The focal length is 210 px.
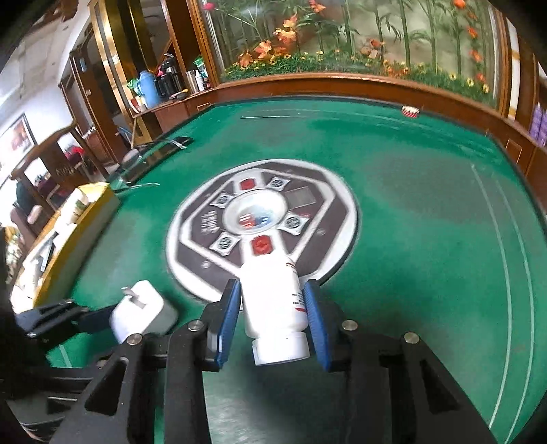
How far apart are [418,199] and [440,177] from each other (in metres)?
0.07

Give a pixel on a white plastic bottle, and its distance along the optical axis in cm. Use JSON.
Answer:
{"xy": [274, 300], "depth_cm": 10.3}

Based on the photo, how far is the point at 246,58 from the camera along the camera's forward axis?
1035 mm

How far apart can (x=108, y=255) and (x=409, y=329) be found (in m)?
0.32

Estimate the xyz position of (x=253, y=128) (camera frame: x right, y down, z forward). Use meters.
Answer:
(-0.038, -0.176, 0.370)

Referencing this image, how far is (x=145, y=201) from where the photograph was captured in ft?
0.88

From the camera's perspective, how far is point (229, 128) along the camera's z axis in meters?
0.40

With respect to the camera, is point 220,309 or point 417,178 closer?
point 220,309

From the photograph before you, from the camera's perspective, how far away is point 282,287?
10.8 cm

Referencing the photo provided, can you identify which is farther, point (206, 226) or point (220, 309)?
point (206, 226)

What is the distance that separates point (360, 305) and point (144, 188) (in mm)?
340

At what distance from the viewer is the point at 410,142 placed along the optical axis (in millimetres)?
259

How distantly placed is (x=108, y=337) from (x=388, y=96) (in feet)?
4.08

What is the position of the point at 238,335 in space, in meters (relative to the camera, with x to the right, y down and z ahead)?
(-0.024, 0.076, 0.126)

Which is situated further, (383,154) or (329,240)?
(383,154)

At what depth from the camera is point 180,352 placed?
0.06 meters

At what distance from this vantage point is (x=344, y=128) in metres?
0.31

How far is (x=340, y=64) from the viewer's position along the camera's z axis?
0.86 metres
